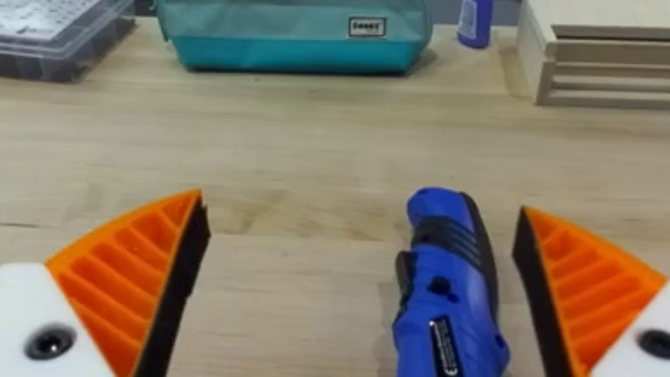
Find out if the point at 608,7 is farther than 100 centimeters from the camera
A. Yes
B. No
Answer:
B.
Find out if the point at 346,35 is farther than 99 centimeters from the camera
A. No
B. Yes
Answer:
A.
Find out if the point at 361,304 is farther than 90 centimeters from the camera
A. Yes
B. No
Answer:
B.
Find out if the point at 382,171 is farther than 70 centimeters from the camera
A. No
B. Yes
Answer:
A.
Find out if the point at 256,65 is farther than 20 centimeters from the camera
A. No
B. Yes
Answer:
B.
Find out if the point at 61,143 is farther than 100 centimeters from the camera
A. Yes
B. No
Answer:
B.
